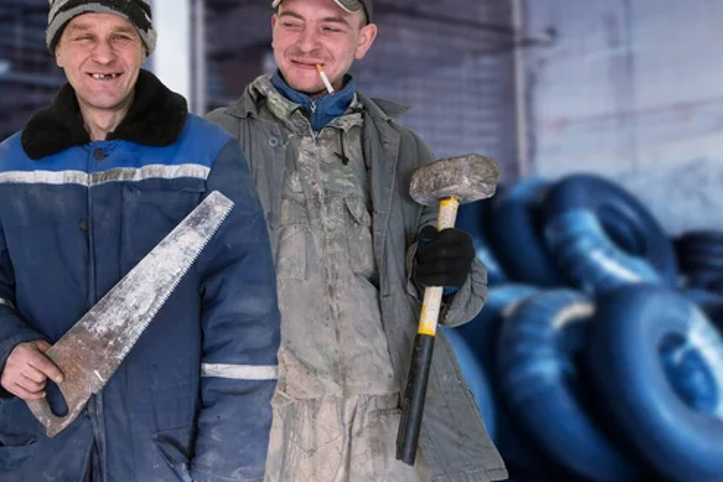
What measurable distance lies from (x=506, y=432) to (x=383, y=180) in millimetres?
2780

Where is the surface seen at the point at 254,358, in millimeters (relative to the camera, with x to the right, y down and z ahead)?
(-148, 162, 1330)

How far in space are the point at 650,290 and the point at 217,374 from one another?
3.31m

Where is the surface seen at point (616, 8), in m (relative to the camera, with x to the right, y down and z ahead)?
(1.84, -1.68, 6.98)

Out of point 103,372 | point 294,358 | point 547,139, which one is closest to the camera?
point 103,372

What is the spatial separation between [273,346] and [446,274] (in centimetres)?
39

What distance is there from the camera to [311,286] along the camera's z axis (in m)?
1.68

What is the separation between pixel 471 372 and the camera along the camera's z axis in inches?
152

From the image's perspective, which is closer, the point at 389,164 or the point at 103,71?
the point at 103,71

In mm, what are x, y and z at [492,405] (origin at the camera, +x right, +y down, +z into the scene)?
(550, 692, 4084)

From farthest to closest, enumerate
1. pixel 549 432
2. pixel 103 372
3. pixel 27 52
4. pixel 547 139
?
1. pixel 27 52
2. pixel 547 139
3. pixel 549 432
4. pixel 103 372

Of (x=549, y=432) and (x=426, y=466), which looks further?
(x=549, y=432)

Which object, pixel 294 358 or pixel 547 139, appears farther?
pixel 547 139

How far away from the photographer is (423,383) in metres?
1.62

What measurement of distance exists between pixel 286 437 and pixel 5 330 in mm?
575

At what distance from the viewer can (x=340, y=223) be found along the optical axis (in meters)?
1.71

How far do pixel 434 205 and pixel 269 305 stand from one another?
578 mm

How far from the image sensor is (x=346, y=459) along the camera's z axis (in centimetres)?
171

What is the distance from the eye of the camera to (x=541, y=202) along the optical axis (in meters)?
5.72

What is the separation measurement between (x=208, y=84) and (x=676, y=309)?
411 cm

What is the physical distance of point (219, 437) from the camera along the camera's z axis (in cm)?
130

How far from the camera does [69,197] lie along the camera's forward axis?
132 centimetres

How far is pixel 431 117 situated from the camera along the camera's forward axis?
761 cm
